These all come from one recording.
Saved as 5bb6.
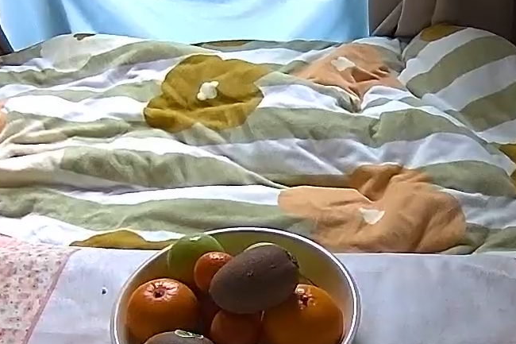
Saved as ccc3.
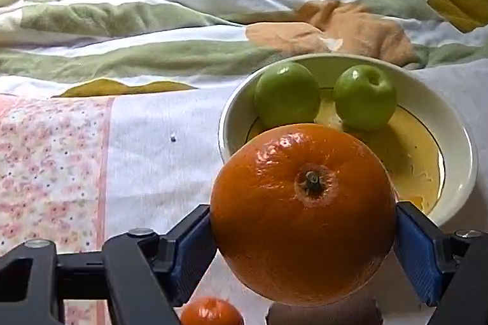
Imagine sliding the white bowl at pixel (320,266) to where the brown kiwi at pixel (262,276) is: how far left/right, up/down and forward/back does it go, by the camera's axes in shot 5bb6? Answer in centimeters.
left: 3.8, down: 0.4, back: 9.8
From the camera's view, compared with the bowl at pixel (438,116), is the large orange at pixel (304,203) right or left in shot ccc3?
left
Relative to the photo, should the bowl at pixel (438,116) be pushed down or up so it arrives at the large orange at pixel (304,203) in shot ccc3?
down
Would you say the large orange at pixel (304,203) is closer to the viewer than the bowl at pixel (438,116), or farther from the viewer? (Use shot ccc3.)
closer
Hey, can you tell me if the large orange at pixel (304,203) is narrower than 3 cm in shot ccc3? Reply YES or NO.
NO.
